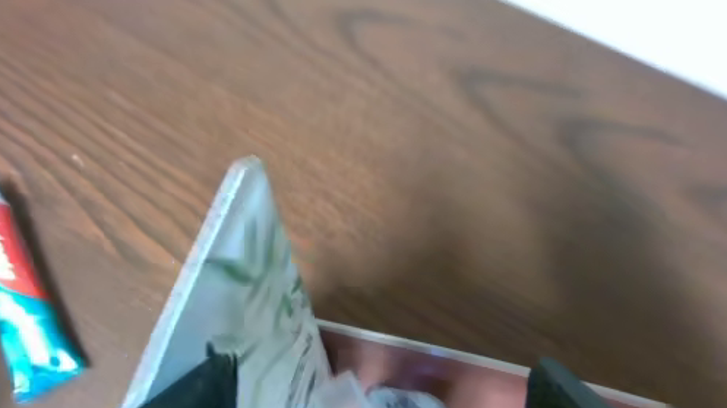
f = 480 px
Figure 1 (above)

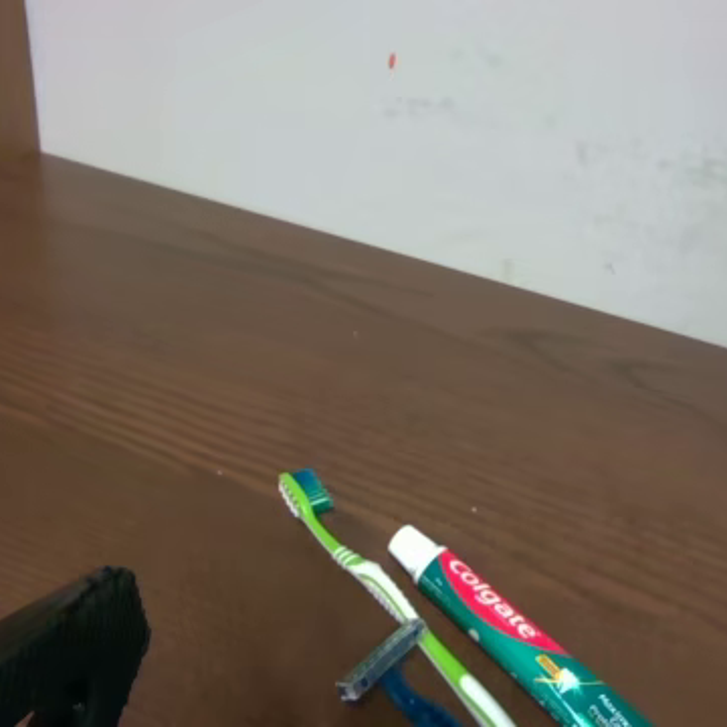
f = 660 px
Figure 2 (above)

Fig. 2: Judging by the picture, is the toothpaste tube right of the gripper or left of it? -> right
